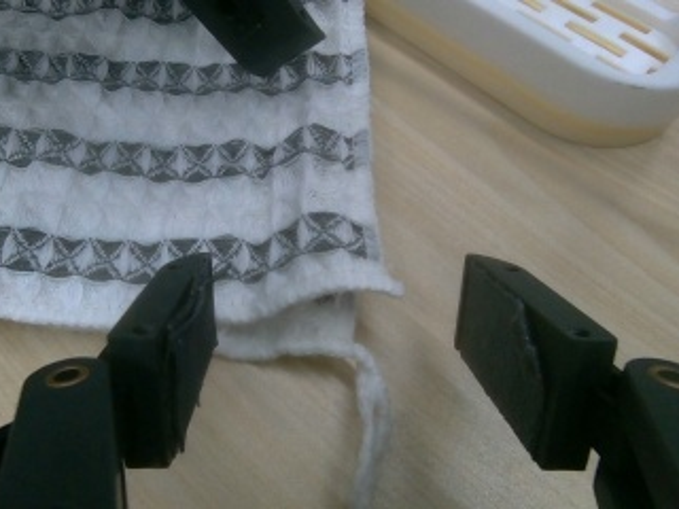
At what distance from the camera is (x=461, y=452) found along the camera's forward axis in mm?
111

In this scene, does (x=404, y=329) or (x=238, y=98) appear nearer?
(x=404, y=329)

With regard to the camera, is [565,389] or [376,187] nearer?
[565,389]

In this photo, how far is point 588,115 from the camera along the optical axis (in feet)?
0.493

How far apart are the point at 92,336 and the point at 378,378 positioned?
0.242 feet

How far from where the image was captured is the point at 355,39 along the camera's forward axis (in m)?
0.153

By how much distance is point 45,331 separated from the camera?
4.43 inches

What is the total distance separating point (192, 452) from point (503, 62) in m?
0.148

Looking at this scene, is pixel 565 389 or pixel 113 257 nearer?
pixel 565 389

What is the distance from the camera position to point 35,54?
144mm

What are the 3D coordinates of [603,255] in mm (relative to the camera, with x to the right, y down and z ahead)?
(76, 0, 141)

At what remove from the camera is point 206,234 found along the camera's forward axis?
12.2cm

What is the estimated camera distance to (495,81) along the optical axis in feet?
0.527

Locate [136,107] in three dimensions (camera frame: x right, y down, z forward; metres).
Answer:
(-0.064, -0.047, 0.140)

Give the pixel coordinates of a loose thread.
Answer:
(372,408)

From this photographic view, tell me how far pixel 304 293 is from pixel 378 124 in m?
0.077

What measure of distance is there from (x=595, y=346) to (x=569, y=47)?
0.360 feet

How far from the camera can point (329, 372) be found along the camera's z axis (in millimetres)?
116
